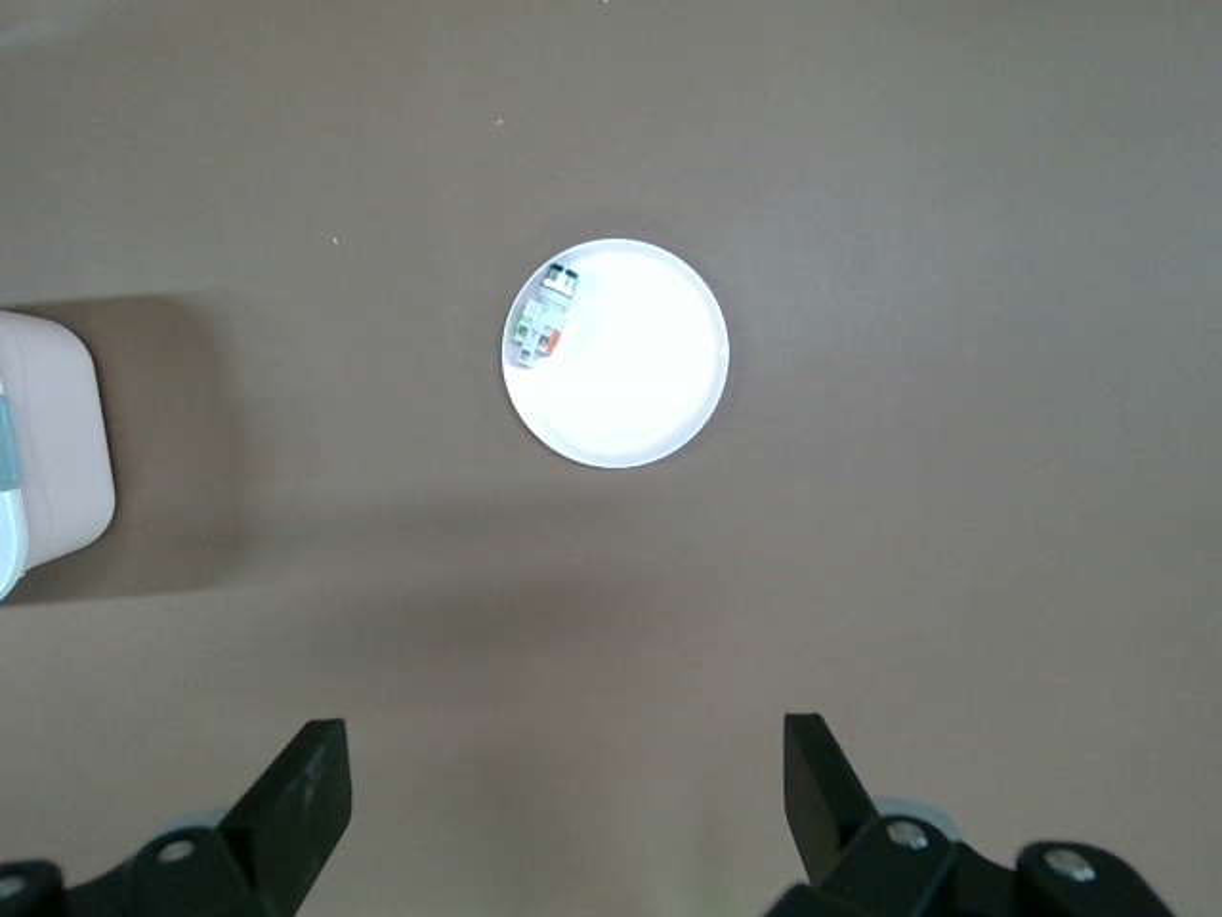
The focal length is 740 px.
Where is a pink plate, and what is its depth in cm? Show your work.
Pixel: (659, 392)
Opposite edges: (534, 435), (696, 272)
Size in pixels = √((696 − 534)² + (435 − 272)²) = 230 px
True size ≈ 18.6 cm
Depth = focal length × true size / size in pixels = 740 × 18.6 / 230 = 59.8 cm
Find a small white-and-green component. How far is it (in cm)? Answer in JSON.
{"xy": [547, 316], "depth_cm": 58.0}
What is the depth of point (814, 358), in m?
0.61
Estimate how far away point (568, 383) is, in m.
0.62
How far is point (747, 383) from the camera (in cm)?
61.6
